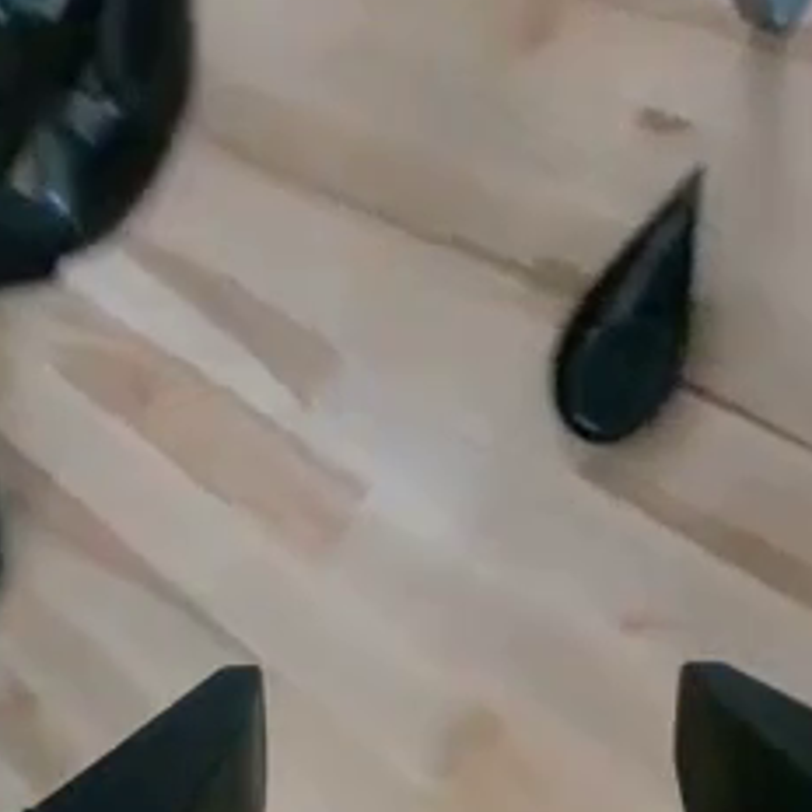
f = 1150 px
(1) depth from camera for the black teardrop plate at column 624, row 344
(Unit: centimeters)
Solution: 39.7 cm.
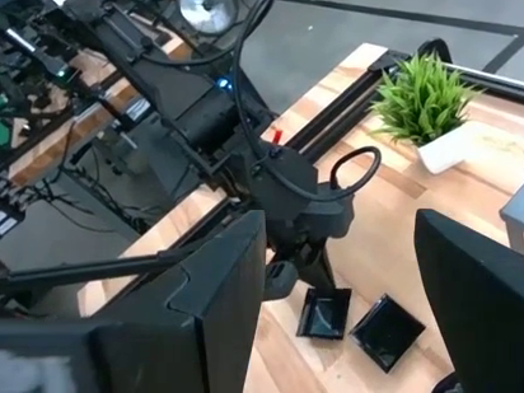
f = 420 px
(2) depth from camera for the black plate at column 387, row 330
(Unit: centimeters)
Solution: 45.4 cm.
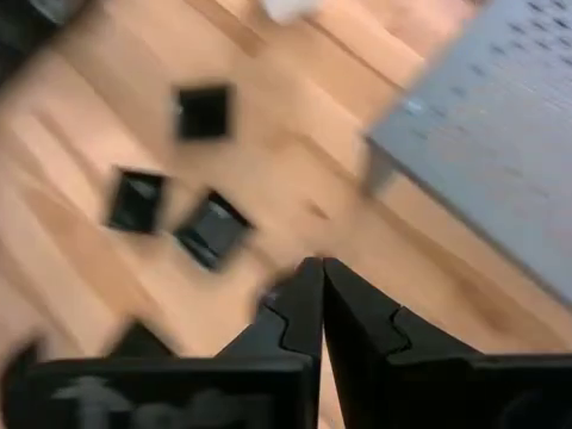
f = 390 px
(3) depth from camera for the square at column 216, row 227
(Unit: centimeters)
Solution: 37.3 cm.
